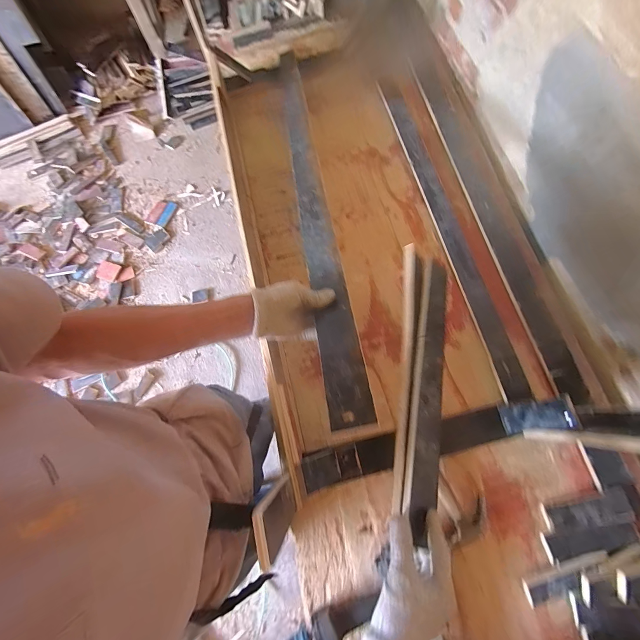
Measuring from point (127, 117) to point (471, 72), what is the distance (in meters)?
2.063

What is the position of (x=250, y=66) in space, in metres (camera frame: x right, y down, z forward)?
(-0.268, -0.980, 1.202)

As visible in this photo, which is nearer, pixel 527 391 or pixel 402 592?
pixel 402 592

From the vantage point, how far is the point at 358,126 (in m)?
1.051

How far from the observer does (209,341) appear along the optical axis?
444 millimetres

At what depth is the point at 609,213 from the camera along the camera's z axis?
703 mm

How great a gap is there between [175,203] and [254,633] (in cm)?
210.0

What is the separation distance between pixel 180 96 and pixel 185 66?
0.620 ft

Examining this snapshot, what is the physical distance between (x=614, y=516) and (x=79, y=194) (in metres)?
2.648

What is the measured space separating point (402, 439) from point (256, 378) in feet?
3.672

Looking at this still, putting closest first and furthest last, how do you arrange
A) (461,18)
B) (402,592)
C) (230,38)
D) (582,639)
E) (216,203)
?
(402,592), (582,639), (461,18), (230,38), (216,203)

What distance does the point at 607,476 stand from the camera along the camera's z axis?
0.684 meters

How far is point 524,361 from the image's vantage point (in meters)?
0.748

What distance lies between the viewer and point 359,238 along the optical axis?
3.046 ft

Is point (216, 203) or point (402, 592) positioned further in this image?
point (216, 203)

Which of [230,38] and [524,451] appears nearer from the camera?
[524,451]

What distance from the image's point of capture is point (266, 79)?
114.6 cm

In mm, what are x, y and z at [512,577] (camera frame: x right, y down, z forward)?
(398, 532, 642)

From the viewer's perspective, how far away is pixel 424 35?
1.135m

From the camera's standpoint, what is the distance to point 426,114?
39.99 inches

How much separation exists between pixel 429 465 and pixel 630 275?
663 mm

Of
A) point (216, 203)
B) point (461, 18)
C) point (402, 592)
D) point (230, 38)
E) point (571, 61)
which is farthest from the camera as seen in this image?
point (216, 203)

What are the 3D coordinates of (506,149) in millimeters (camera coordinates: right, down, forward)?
(553, -504, 920)
